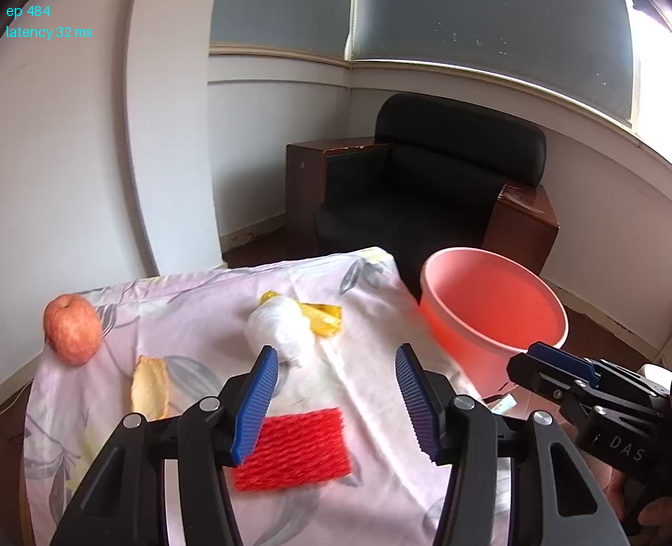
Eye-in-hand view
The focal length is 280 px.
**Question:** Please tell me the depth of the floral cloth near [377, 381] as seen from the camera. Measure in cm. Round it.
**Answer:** 25

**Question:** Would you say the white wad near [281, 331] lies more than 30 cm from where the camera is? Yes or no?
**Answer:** No

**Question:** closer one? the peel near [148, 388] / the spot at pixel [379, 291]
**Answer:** peel near [148, 388]

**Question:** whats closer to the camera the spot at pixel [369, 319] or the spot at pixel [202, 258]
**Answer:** spot at pixel [369, 319]

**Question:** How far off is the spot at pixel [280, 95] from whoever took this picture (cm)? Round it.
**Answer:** 114

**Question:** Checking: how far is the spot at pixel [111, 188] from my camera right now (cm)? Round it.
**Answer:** 67

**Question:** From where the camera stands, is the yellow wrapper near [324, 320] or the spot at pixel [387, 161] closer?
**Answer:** yellow wrapper near [324, 320]

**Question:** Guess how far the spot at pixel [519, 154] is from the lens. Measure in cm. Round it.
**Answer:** 88

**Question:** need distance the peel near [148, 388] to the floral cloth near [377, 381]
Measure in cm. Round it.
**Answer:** 22

